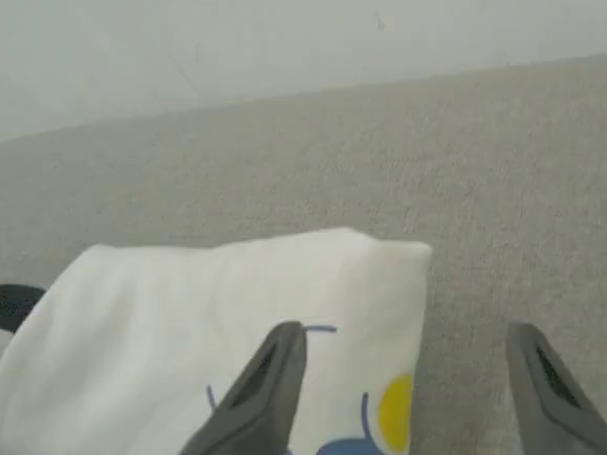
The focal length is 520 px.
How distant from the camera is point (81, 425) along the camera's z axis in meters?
0.177

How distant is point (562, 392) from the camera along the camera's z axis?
82 millimetres

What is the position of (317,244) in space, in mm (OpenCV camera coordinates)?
(4, 6, 163)

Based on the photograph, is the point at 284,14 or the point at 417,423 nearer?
the point at 417,423

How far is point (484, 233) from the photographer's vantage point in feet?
0.757

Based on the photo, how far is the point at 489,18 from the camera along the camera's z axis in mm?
483

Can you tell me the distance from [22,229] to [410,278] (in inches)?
13.91

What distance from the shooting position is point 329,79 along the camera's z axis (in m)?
0.604

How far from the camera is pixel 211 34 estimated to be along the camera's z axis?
0.629 metres

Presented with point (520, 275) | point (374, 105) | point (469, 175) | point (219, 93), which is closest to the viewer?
point (520, 275)

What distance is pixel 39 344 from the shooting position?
187mm

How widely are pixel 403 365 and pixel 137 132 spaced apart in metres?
0.407

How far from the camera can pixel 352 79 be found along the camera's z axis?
0.589 meters

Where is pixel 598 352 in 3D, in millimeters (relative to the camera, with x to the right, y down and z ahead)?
(105, 45, 167)

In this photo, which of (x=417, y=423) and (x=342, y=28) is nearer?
(x=417, y=423)

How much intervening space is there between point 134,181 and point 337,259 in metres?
0.289

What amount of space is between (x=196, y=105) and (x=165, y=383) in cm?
59.6

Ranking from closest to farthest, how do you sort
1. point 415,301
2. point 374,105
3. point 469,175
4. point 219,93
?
1. point 415,301
2. point 469,175
3. point 374,105
4. point 219,93

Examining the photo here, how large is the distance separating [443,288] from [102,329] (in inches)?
5.09

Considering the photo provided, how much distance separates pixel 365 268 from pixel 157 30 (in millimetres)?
586

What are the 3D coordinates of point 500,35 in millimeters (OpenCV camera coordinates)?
(189, -187, 489)

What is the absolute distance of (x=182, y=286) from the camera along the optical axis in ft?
0.567
